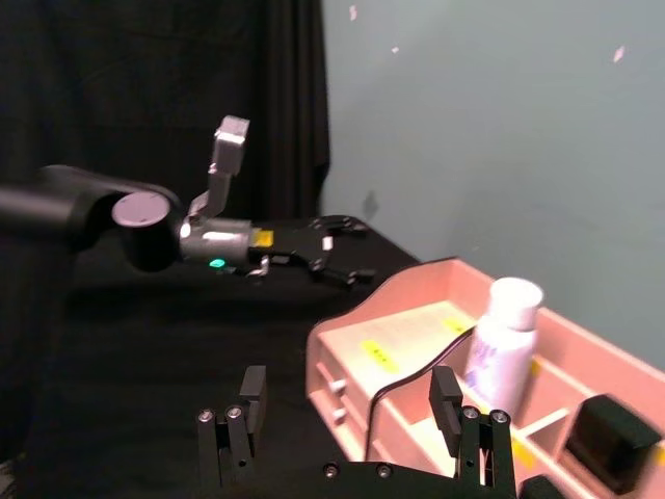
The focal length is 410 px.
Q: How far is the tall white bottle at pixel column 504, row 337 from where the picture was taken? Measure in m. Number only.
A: 0.291
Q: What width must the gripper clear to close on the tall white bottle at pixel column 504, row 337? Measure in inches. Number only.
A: 1.7
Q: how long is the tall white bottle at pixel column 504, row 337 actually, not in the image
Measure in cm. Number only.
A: 10.0
